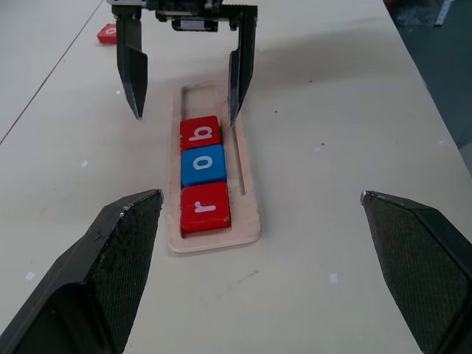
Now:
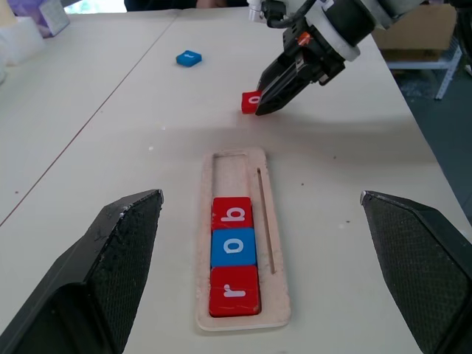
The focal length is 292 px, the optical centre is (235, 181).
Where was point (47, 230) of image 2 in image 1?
[19, 177]
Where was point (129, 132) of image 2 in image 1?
[95, 75]
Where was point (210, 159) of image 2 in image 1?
[179, 93]
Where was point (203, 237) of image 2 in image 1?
[173, 167]
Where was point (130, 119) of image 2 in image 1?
[96, 62]
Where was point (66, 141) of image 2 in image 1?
[30, 91]
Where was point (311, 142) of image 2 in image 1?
[285, 66]
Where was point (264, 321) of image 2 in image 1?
[234, 237]
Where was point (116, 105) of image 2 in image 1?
[80, 49]
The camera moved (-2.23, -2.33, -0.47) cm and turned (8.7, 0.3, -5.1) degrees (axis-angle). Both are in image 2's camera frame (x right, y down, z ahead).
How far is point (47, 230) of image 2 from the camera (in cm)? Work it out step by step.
In image 1: (19, 177)
Lens distortion: too large to triangulate
Estimated depth ≈ 22.6 cm
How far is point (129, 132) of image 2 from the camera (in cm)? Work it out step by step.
In image 1: (95, 75)
Lens distortion: small
With the camera's turn undone = (95, 75) rotated by (-8.7, -0.3, 5.1) degrees = (107, 111)
Parallax in x = 107 − 129 = -22 px
Pixels from centre = 107 − 235 = -128 px
Depth = (focal length × move right − pixels from centre × move ahead) ÷ parallax = (292 × (-2.23) − (-128) × (-0.47)) ÷ (-22) = (-651.16 − 60.16) ÷ (-22) = -711.32 ÷ (-22) = 32.3 cm
